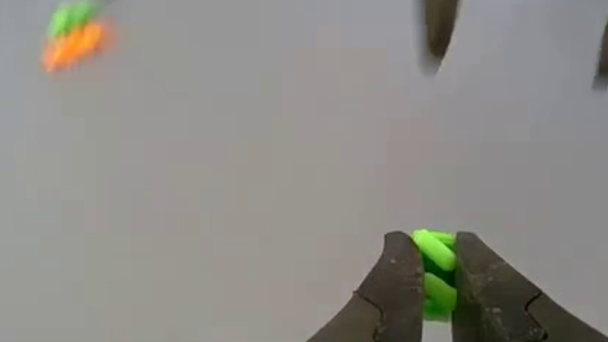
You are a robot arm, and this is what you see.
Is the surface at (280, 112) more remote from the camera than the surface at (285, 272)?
yes

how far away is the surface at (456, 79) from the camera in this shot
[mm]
297

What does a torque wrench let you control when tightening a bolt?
The tightening torque applied

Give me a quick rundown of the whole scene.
A dark two-jaw gripper at the bottom right is pinching a bright green item over a plain grey surface. A blurry green and orange item is at the top left. Blurry dark shapes poke in along the top right.

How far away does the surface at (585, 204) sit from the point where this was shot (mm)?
232

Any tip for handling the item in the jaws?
Grip gently, move slowly

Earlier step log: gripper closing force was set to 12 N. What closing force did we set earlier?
The closing force was set to 12 N.

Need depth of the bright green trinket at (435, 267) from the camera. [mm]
86

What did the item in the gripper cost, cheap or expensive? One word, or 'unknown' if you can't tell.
Unknown

